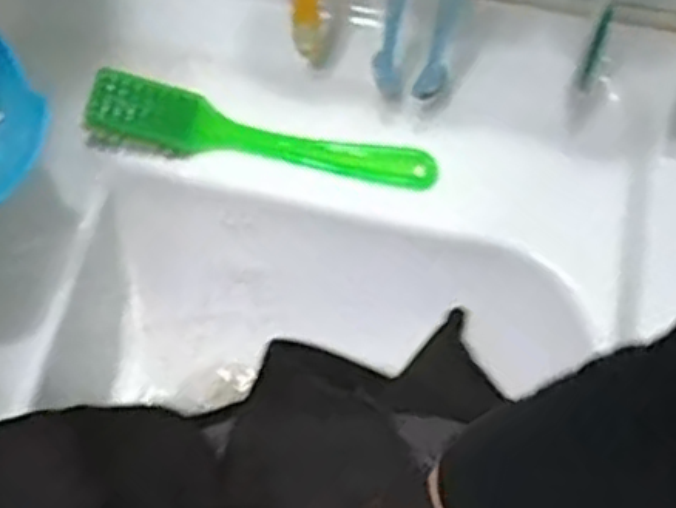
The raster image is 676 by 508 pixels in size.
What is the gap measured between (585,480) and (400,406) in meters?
0.18

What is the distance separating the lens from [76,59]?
24.66 inches

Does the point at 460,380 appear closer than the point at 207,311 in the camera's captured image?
Yes

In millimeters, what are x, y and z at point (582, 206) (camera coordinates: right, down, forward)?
(142, -28, 568)

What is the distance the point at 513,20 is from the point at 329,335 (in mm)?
228

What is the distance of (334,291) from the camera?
604 mm

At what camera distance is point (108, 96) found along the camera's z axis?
1.833 feet

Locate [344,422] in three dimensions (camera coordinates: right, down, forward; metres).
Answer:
(0.004, 0.092, 0.533)

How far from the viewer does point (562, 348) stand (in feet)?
1.85

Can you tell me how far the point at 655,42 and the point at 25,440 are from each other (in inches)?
16.78

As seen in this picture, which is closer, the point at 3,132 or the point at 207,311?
the point at 3,132

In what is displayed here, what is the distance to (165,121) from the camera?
0.56m

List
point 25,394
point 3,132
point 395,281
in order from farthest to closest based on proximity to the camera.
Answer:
point 395,281 > point 25,394 > point 3,132

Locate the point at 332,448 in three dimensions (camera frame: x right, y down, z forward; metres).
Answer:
(-0.003, 0.105, 0.524)

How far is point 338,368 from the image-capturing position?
600 mm

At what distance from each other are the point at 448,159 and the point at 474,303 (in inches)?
3.43

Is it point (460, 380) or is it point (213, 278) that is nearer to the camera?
point (460, 380)

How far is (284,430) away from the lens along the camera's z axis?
1.783ft

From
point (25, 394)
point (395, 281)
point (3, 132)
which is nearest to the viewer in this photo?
point (3, 132)

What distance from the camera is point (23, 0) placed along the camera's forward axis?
0.62 metres

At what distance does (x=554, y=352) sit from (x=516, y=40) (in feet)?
0.63

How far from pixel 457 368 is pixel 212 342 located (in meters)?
0.17

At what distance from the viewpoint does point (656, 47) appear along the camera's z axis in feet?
1.92
